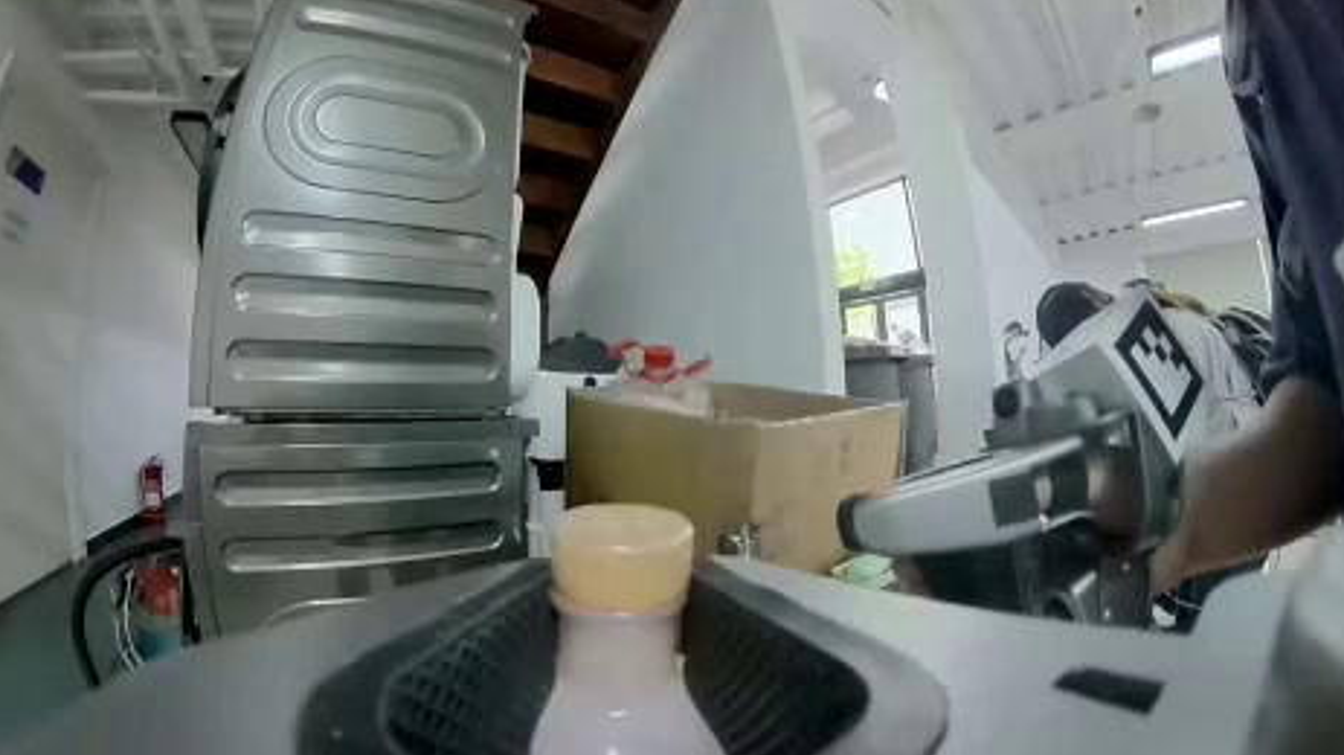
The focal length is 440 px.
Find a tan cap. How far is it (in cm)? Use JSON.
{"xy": [616, 558], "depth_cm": 8.8}
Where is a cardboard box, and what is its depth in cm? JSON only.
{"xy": [773, 460], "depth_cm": 60.7}
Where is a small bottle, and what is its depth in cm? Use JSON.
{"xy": [616, 640], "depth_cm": 8.8}
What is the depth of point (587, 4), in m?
1.370
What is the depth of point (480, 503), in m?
0.653
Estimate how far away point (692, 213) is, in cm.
156.5
